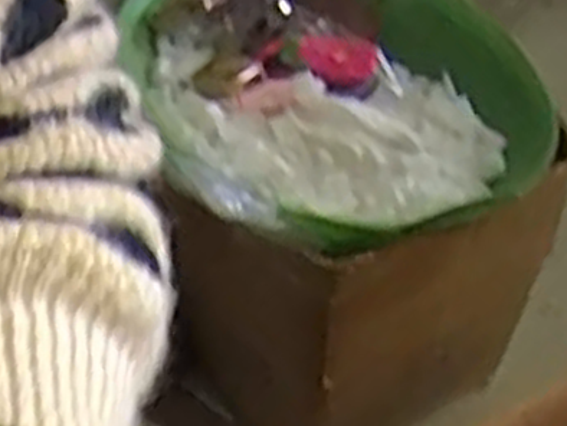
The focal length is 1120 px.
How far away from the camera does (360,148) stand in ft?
3.075

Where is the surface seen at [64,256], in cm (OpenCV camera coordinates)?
(-5.3, 1.1, 27.0)

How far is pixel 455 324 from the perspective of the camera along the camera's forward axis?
1.098 m

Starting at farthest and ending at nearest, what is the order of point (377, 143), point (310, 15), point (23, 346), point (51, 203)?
point (310, 15) > point (377, 143) > point (51, 203) > point (23, 346)

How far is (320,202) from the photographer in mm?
915

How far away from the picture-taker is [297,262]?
874mm

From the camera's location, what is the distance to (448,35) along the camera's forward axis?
1.079m

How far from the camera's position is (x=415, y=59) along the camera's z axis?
3.666ft

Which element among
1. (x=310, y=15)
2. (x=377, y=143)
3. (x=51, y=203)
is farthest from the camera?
(x=310, y=15)

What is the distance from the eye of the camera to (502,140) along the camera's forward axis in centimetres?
103.0

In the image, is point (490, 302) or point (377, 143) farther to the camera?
point (490, 302)

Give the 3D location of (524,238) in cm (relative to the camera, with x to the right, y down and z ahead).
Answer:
(22.3, 2.3, 105.0)

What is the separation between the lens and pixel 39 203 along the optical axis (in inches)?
11.10

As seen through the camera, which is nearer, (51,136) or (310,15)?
(51,136)

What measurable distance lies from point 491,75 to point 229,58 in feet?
0.795

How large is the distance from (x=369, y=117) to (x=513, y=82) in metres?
0.149

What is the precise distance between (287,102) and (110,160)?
69.4 centimetres

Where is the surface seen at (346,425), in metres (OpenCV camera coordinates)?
(0.057, 0.193, 1.023)

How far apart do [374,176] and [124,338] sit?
2.198 feet

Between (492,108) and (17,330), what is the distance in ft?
2.745

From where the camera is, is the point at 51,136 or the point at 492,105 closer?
the point at 51,136

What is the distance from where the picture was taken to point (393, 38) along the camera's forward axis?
112.6 centimetres

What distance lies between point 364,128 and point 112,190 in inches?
26.09
